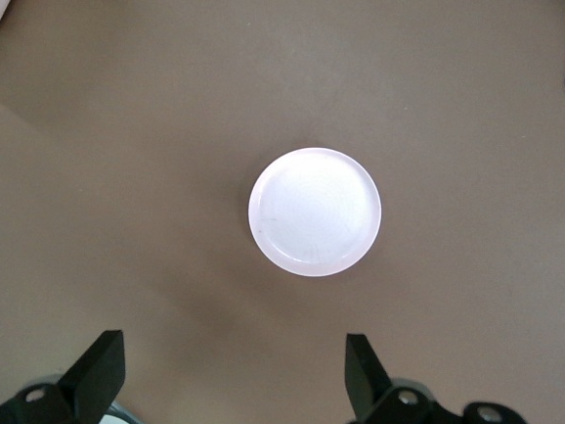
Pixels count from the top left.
Prompt: Along the approach axis only, how far from the fingertips to the pink plate seen at (315, 212)?
A) 15.2 inches
B) 33.2 inches
Response: A

Prompt: Is the gripper to the left of the pink plate seen at (315, 212) in the image?
A) No
B) Yes
Response: B

Prompt: Along the gripper's own up/down axis, how far is the pink plate seen at (315, 212) from the gripper's pointing line? (in inches)
Response: Up 0.1 inches.

